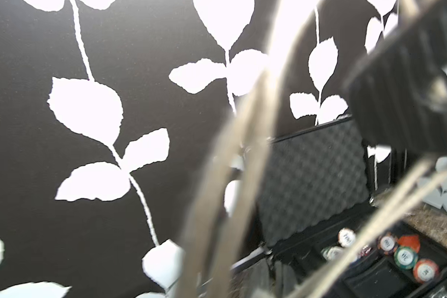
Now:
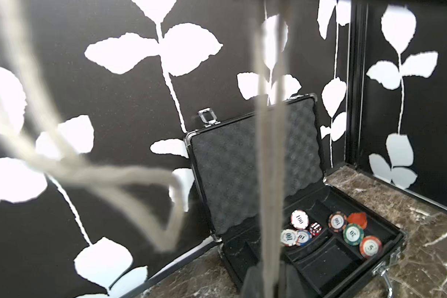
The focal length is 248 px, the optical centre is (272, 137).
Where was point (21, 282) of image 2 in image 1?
[101, 274]
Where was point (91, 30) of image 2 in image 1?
[175, 56]
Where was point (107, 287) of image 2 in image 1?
[166, 288]
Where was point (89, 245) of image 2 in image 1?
[155, 245]
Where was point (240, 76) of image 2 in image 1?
[292, 96]
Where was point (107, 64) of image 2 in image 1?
[185, 85]
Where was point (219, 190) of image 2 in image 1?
[270, 203]
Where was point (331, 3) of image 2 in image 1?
[378, 28]
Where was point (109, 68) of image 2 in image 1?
[185, 88]
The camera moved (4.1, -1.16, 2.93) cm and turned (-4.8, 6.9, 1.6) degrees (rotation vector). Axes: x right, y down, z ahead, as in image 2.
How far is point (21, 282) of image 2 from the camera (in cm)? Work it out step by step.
Match in image 1: (101, 274)
Lens distortion: small, but non-square pixels can throw off triangulation
Depth ≈ 36.4 cm
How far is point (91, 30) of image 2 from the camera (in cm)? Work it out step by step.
Match in image 1: (175, 56)
Lens distortion: small, but non-square pixels can throw off triangulation
Depth ≈ 33.6 cm
